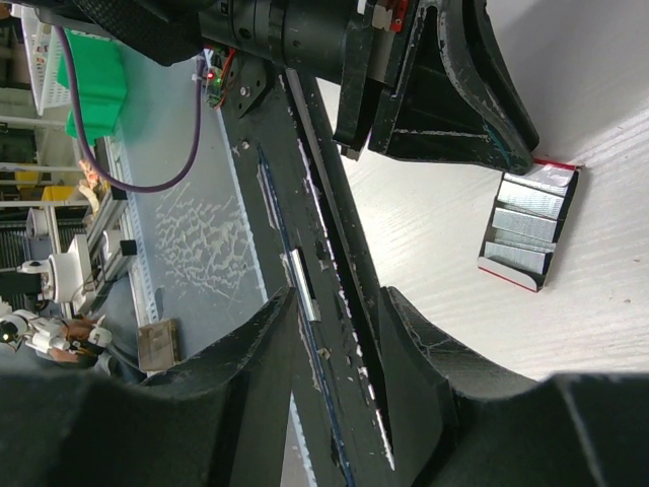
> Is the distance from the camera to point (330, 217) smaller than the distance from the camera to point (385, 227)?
no
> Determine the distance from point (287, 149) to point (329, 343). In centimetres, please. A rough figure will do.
18 cm
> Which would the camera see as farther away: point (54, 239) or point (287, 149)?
point (54, 239)
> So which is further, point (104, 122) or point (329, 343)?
point (104, 122)
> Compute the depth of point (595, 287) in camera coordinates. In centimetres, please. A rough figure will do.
22 cm
